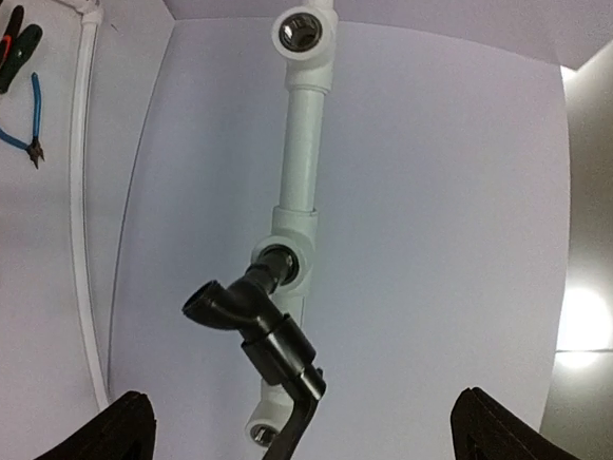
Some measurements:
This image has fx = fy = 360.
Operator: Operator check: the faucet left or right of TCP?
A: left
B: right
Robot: A
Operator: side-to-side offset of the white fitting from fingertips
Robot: 0.006 m left
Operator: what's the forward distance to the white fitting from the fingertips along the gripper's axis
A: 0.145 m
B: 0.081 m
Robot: A
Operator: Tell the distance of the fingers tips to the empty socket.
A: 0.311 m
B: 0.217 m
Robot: B
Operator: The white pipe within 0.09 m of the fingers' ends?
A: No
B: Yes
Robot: A
